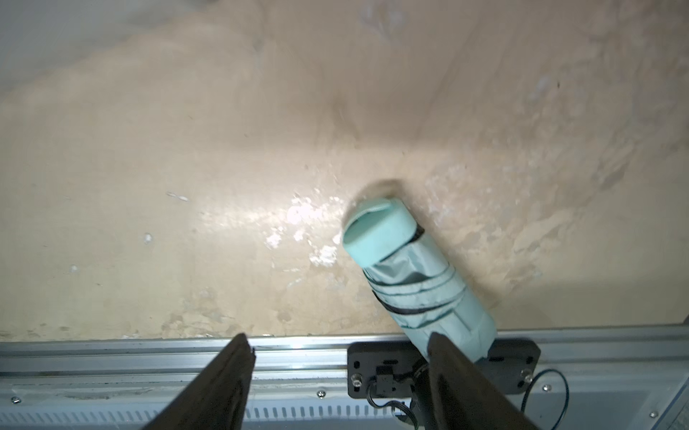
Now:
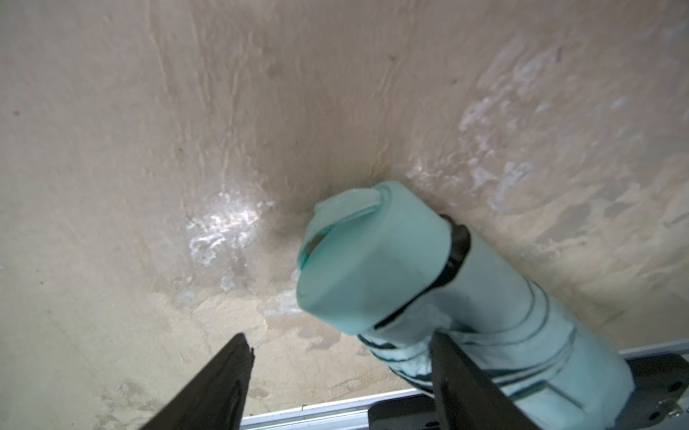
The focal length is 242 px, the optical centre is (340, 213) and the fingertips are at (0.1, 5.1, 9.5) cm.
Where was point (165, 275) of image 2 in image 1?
[269, 223]
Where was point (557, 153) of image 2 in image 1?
[465, 205]
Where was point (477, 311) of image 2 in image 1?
[423, 264]
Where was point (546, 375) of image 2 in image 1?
[453, 305]
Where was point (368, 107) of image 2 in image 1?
[390, 168]
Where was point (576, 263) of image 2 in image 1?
[474, 264]
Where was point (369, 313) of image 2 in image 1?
[378, 251]
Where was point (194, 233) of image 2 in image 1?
[294, 204]
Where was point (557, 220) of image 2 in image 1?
[465, 238]
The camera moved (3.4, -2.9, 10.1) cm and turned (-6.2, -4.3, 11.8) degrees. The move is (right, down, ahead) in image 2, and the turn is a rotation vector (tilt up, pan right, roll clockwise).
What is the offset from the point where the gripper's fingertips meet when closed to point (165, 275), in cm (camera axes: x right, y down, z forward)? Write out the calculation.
Same point in image 1: (269, 223)
Lens distortion: small
Without the rotation = (269, 223) rotated by (6.2, 4.3, -11.8) degrees = (289, 209)
Shift in x = 289 - 165 = 124 px
Pixels from centre = 289 - 340 = -51 px
Depth = (focal length * move right - pixels from centre * move ahead) / shift = (242 * 3.4 - (-51) * 10.1) / 124 = (822.8 - (-515.1)) / 124 = 1337.9 / 124 = 10.8 cm
Right of the camera ~ -7.8 cm
Down from the camera ~ 2.6 cm
From the fingertips = (right, down, depth) - fingertips = (-7.8, 2.6, 10.8) - (0.1, 5.1, 9.5) = (-7.9, -2.5, 1.3) cm
Would the fingertips close on that exact spot? no
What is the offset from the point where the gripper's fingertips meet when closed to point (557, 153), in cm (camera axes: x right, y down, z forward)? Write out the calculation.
Same point in image 1: (465, 205)
Lens distortion: small
Without the rotation = (465, 205) rotated by (6.2, 4.3, -11.8) degrees = (484, 149)
Shift in x = 484 - 557 = -73 px
Pixels from centre = 484 - 340 = 144 px
Depth = (focal length * move right - pixels from centre * move ahead) / shift = (242 * 3.4 - 144 * 10.1) / (-73) = (822.8 - 1454.4) / (-73) = -631.6 / (-73) = 8.7 cm
Right of the camera = (x - centre x) * depth / focal length = (557 - 340) * 8.7 / 242 = 7.8 cm
Down from the camera = (y - centre y) * depth / focal length = (153 - 213) * 8.7 / 242 = -2.2 cm
From the fingertips = (right, down, depth) - fingertips = (7.8, -2.2, 8.7) - (0.1, 5.1, 9.5) = (7.7, -7.3, -0.8) cm
Would the fingertips close on that exact spot? no
